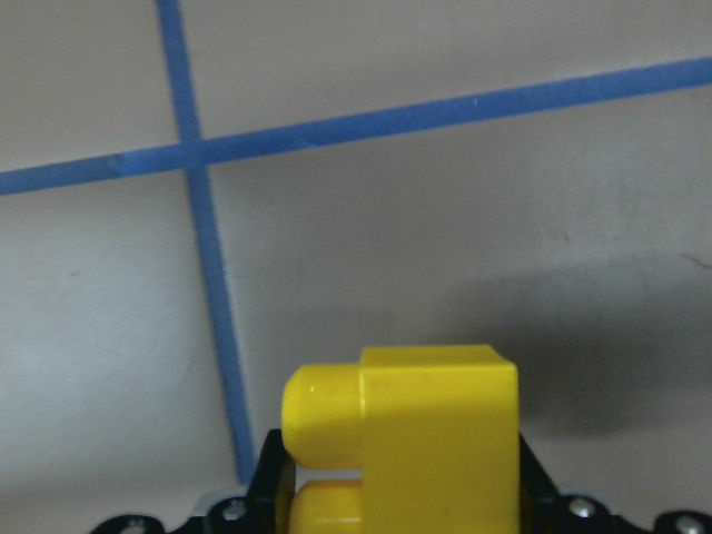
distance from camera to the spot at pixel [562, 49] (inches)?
Around 7.8 in.
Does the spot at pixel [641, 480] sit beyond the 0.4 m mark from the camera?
Nope.
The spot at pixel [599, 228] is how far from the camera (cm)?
Around 20.0 cm.
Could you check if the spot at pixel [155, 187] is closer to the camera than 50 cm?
Yep.
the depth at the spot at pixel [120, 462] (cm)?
Around 23.0 cm.
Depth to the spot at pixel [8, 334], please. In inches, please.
Around 9.1 in.
